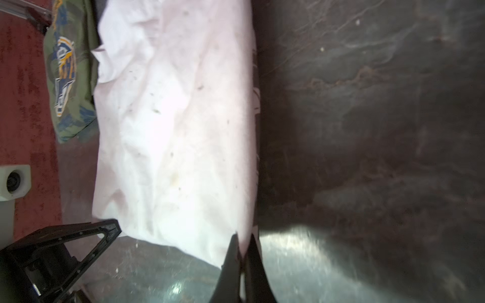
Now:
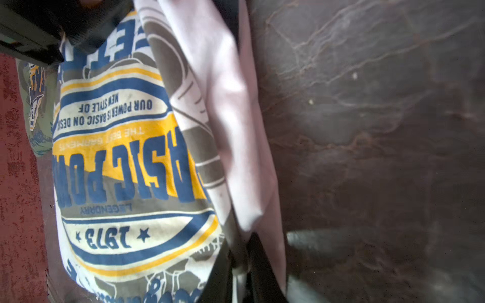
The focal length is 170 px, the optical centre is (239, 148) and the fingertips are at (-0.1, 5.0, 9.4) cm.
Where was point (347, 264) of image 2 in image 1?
[353, 179]
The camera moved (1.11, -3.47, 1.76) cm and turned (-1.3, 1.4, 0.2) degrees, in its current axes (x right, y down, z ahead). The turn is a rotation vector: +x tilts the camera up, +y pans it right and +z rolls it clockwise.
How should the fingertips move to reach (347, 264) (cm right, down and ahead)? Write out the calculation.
Match in image 1: (353, 179)
Lens distortion: small
Corrected for the turn = (353, 179) rotated by (1.3, -1.4, -0.2) degrees = (347, 174)
Shift in y = 174 − 264 = -90 px
Pixels from centre = 174 − 148 = 26 px
Depth = (focal length × move down − pixels from centre × move ahead) ÷ shift = (170 × (-3.47) − 26 × 1.76) ÷ (-90) = (-589.9 − 45.76) ÷ (-90) = -635.66 ÷ (-90) = 7.1 cm
Right of the camera ≈ 4.5 cm
Down from the camera ≈ 4.5 cm
From the fingertips = (right, down, depth) − fingertips = (4.5, 4.5, 7.1) − (-0.1, 5.0, 9.4) = (4.6, -0.5, -2.3) cm
Between the fingers? maybe
